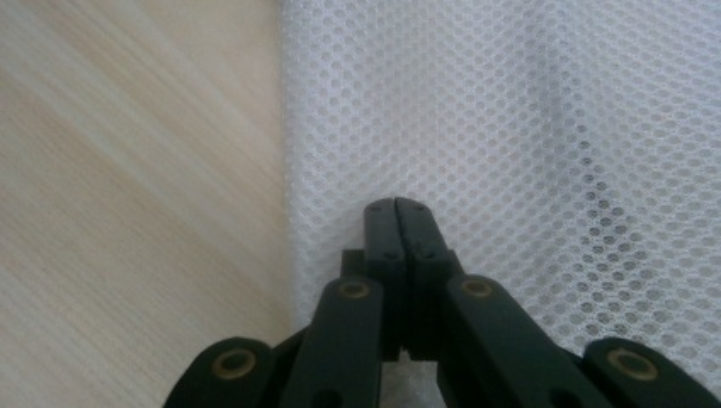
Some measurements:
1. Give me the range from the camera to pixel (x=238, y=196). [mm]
121 millimetres.
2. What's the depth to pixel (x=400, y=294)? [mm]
77 millimetres.
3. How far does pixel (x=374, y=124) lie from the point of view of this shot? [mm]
128 millimetres.
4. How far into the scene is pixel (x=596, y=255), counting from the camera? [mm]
120 millimetres.
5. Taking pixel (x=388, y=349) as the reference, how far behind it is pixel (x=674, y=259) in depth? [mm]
40 millimetres.
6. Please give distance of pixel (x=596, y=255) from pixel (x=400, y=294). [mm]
81 millimetres.
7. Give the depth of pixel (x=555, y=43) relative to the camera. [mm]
132 millimetres.
